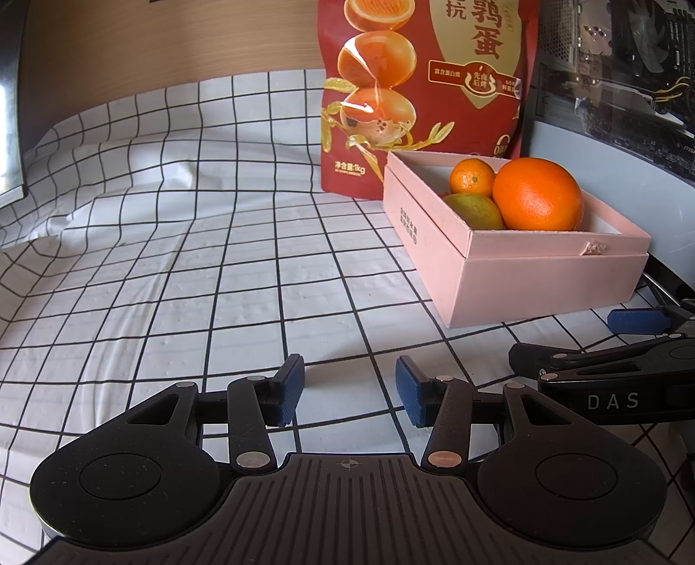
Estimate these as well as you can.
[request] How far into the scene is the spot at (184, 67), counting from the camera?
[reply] About 0.313 meters
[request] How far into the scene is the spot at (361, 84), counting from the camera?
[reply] About 0.306 meters
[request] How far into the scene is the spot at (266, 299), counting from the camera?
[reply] About 0.222 meters
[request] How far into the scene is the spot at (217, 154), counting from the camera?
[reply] About 0.342 meters
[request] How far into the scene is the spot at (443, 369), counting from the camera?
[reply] About 0.171 meters
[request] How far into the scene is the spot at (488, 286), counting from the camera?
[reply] About 0.180 meters
